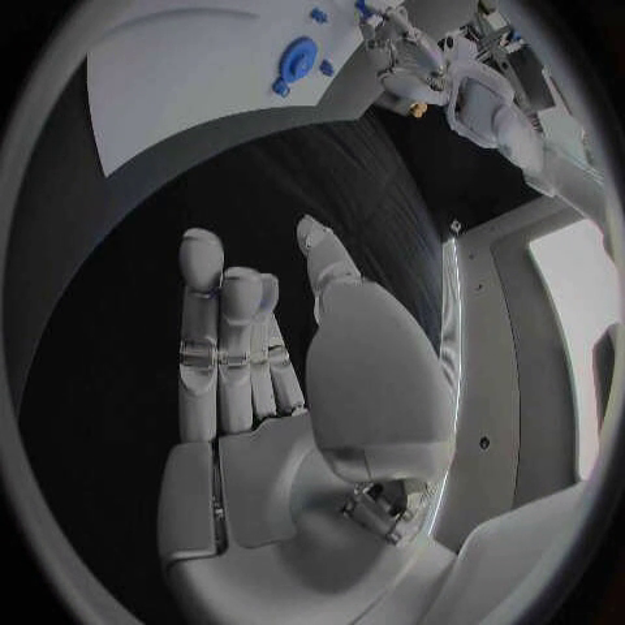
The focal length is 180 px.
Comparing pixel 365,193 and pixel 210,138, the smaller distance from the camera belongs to pixel 210,138.
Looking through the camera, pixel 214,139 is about 185 mm away.
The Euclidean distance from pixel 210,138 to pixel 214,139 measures 9 mm.
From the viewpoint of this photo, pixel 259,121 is 228 mm away.
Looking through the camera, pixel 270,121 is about 248 mm away.
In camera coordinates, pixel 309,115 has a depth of 317 mm.
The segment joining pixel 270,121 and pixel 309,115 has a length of 137 mm.
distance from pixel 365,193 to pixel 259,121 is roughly 1187 mm
